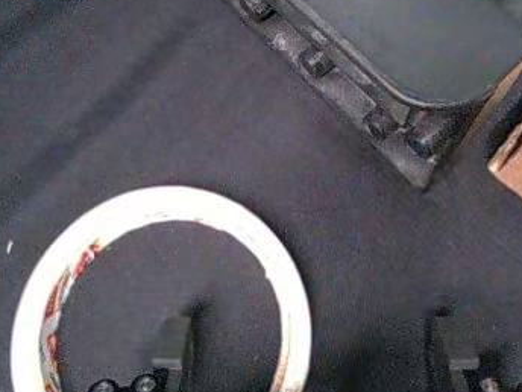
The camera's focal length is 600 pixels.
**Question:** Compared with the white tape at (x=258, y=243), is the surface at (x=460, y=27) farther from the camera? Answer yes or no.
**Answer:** no

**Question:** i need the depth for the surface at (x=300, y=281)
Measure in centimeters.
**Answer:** 18.8 cm

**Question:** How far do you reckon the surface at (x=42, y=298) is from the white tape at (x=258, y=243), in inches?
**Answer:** 2.8 in

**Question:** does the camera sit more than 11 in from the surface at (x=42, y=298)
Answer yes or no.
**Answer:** no

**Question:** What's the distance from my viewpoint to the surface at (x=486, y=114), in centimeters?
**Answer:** 14.7 cm

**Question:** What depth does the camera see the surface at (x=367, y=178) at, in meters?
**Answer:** 0.205 m

